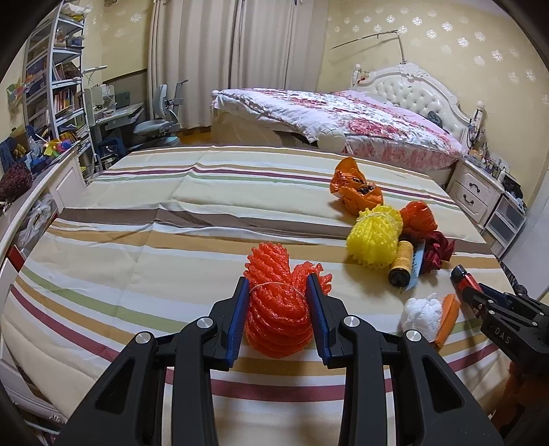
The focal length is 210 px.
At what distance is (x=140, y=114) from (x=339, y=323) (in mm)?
2518

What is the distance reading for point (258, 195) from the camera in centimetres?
27.9

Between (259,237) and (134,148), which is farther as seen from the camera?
(134,148)

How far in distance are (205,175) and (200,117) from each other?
2.65 m

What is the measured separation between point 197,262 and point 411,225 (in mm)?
230

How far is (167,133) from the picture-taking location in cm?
195.7

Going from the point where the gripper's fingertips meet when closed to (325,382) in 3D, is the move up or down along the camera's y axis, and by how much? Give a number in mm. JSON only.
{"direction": "down", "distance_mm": 71}

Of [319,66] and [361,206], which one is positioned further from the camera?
[319,66]

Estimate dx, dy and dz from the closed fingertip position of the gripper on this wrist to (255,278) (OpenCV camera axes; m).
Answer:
(-0.012, -0.007, -0.009)

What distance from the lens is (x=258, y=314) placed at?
4.06 inches

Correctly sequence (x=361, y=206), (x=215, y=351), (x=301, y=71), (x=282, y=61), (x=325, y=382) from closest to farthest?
(x=215, y=351)
(x=325, y=382)
(x=361, y=206)
(x=282, y=61)
(x=301, y=71)

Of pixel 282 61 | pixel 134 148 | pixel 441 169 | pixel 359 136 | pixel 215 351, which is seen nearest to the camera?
pixel 215 351

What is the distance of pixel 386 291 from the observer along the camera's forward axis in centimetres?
17.7

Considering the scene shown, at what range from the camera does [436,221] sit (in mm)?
272

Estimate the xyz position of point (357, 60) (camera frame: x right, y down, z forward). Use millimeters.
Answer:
(1163, -2480, 2145)

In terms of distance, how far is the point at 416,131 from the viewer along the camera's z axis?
3.468 ft

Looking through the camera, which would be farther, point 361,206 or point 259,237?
point 361,206

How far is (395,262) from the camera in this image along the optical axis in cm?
18.1

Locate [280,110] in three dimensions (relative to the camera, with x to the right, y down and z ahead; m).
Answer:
(0.015, -0.513, 0.801)

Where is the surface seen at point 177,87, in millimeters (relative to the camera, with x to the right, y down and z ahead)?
(-1046, -1500, 1643)

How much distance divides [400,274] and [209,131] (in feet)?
9.56

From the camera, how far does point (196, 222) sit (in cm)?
22.7

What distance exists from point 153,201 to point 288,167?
22.5cm

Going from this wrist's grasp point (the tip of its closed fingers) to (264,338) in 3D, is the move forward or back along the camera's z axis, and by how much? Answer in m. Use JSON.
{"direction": "back", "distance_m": 0.031}

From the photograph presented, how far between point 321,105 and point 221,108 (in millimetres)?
975

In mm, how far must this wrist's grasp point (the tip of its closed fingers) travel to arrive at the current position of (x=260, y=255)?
22

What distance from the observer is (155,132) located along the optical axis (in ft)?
5.57
